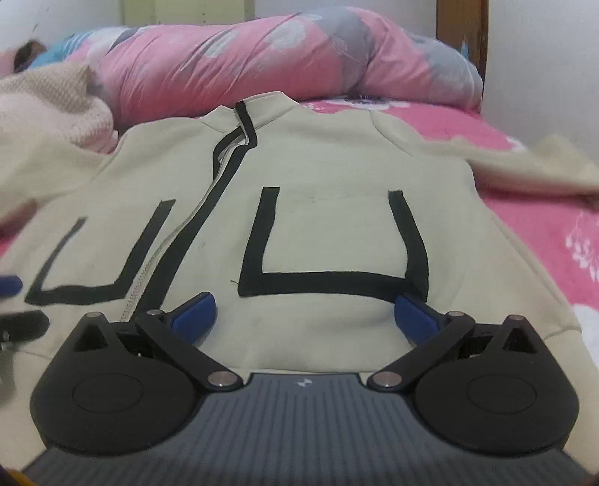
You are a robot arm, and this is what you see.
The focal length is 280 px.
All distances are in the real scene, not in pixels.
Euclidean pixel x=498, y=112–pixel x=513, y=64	338 mm.
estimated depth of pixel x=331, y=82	552 mm.
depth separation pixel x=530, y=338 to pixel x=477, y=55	1196 mm.
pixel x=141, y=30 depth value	470 mm.
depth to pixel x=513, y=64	997 mm.
